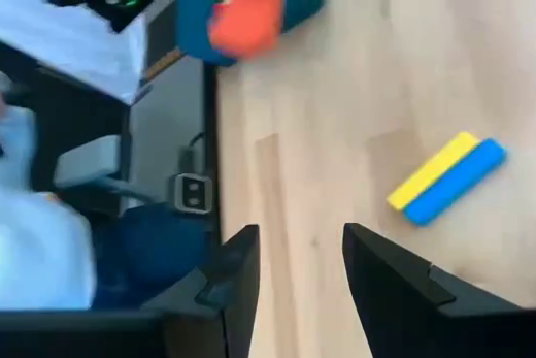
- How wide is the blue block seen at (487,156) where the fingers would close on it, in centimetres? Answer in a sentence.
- The true width of the blue block seen at (487,156) is 1.8 cm.
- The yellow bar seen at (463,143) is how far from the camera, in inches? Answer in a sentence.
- In this image, the depth of the yellow bar seen at (463,143) is roughly 9.1 in.
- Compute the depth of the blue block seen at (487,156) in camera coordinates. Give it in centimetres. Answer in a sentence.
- The blue block seen at (487,156) sits 22.0 cm from the camera.
